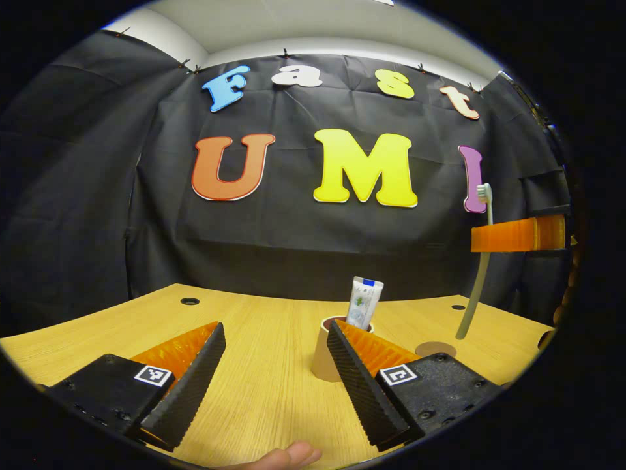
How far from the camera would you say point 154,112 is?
54.8 centimeters.
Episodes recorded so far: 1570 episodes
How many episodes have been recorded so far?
1570 episodes
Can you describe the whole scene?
A wide, fisheye view shows a light wooden desk with a cup holding a tube, and a gripper with black and orange jaws in the foreground. On the right, another orange gripper piece is by a toothbrush. Behind the desk hangs a black cloth with large colourful letters on it.
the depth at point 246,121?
66.3 centimeters.
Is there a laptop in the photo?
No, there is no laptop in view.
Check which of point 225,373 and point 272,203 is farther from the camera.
Point 272,203.
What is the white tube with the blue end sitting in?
A cup on the desk
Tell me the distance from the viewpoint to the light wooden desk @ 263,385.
20.4 centimeters.
